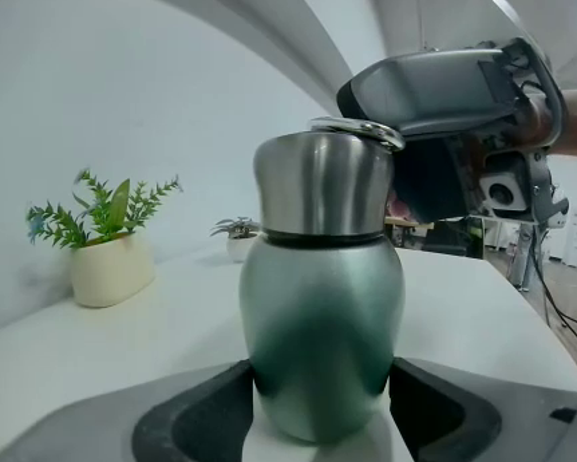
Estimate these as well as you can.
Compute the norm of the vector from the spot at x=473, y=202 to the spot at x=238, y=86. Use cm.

Best guess: 63.0 centimeters.

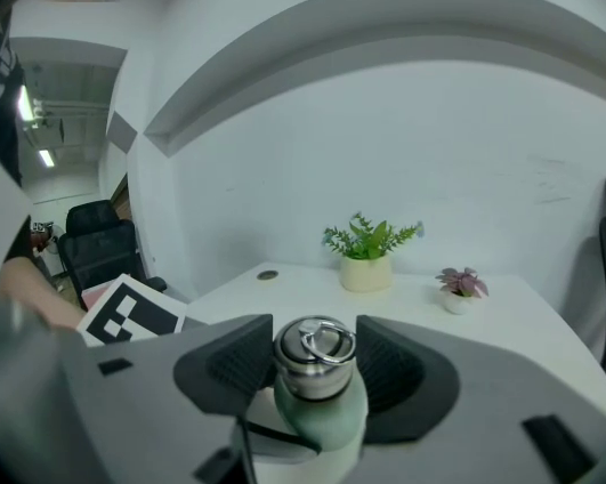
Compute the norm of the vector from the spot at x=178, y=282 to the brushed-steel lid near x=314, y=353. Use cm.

Best guess: 117.4 centimeters.

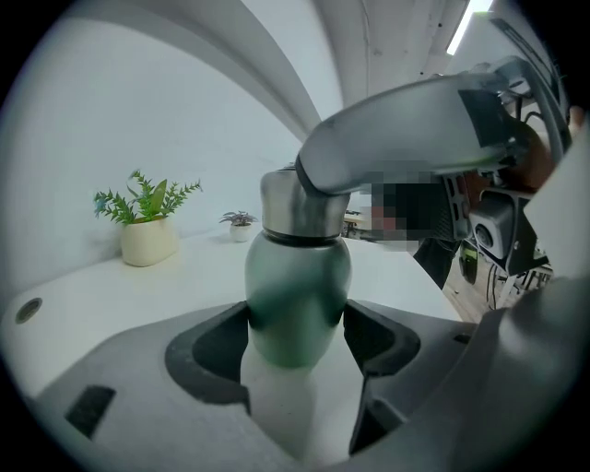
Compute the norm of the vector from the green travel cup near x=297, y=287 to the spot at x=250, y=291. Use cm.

Best guess: 3.1 centimeters.

